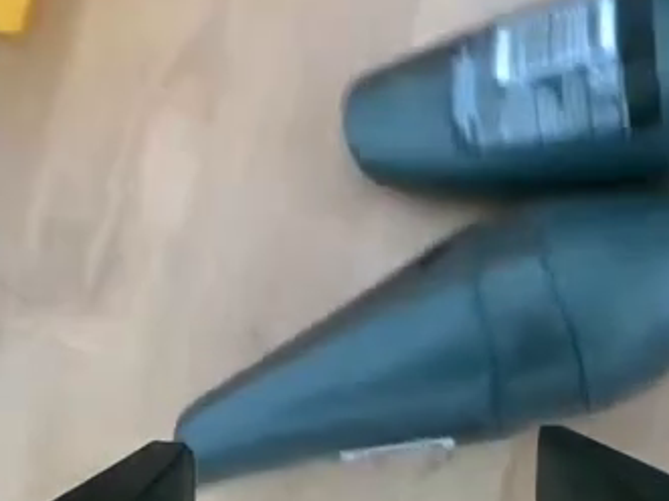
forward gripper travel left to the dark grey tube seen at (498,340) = 1.5 centimeters
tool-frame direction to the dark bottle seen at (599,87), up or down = Up
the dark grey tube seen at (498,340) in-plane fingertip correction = Right: 2.6 centimeters; up: 1.4 centimeters
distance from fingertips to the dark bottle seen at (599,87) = 7.9 centimeters
